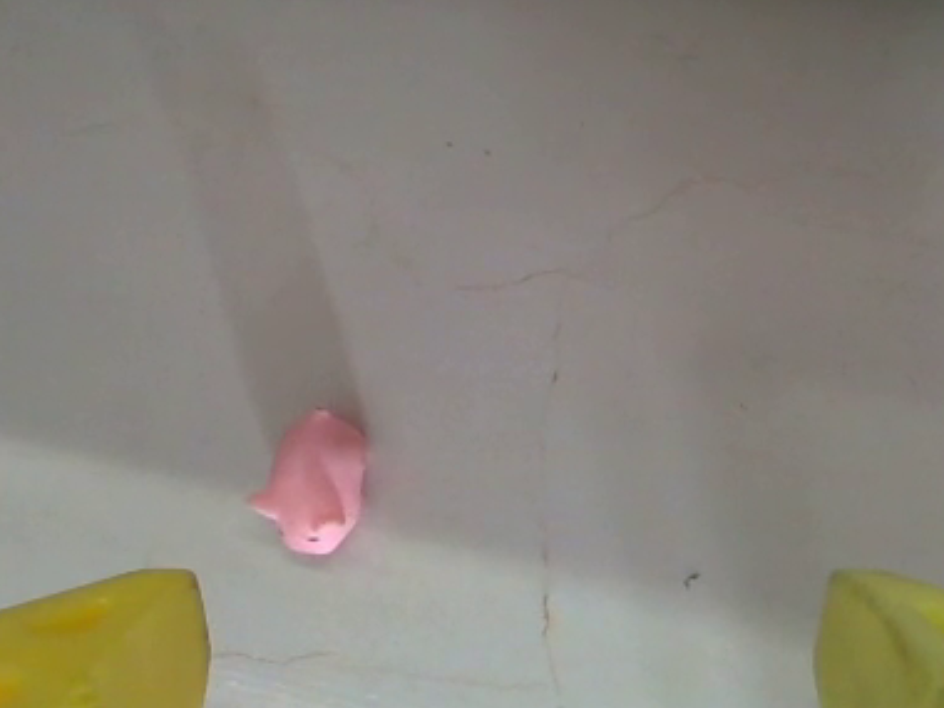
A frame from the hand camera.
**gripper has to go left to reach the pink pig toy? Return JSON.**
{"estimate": true}

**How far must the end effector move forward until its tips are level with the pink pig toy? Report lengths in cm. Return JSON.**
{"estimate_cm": 18.2}

